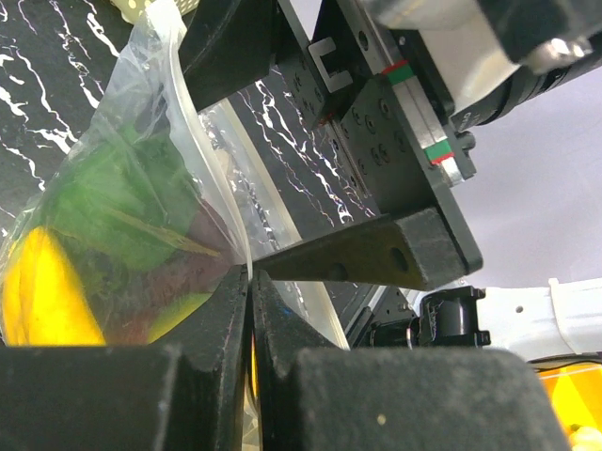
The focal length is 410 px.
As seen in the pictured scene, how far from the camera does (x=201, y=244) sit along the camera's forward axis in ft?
0.50

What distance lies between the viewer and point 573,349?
14.60 inches

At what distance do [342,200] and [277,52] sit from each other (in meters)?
0.41

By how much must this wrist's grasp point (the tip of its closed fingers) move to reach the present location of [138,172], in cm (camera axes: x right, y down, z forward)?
(-5.1, -4.2, 2.1)

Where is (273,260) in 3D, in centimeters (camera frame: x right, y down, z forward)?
(-1.2, 1.4, 16.5)

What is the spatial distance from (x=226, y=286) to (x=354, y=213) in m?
0.49

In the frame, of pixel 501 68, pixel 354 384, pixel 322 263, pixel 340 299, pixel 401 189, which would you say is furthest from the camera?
pixel 340 299

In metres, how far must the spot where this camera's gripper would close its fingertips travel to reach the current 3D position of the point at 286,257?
0.02

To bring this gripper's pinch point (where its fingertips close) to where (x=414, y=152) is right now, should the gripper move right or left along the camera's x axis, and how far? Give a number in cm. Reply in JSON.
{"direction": "right", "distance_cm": 4.9}

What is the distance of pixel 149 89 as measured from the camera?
16.4 centimetres

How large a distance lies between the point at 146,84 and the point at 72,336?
13.2 centimetres

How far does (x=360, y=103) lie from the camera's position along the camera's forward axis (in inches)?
5.10

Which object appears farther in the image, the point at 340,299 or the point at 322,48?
the point at 340,299

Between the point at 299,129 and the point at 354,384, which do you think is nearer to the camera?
the point at 354,384

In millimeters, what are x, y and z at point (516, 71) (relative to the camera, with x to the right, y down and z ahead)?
(70, -51, 142)

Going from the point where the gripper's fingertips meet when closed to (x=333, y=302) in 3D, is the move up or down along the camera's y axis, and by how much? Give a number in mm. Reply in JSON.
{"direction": "down", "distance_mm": 74}

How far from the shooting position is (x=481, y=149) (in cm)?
63.8

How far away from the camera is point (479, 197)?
0.68 metres

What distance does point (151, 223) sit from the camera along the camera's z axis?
16.7 cm

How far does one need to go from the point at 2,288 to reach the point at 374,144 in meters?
0.24

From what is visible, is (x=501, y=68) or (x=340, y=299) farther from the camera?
(x=340, y=299)

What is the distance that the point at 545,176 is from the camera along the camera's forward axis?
620mm

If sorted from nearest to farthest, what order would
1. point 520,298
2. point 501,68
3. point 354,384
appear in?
point 354,384
point 501,68
point 520,298

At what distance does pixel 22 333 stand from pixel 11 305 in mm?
20

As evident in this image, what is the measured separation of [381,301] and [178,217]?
0.45 meters

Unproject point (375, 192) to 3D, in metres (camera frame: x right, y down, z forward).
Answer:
(0.026, -0.012, 0.150)

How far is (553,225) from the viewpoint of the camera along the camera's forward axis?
65.0 centimetres
